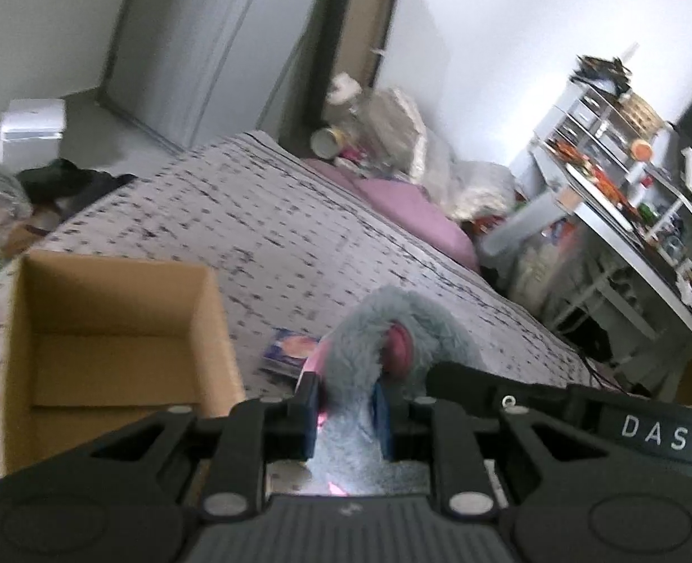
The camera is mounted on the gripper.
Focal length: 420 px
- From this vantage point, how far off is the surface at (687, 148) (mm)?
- Around 722 mm.
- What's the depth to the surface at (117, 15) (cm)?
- Roughly 110.9 cm.
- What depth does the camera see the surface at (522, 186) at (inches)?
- It's 41.1 in away.
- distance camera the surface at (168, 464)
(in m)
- About 0.070 m.
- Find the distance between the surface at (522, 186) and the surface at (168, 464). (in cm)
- They're about 113.8 cm apart.
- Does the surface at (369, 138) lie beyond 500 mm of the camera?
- yes
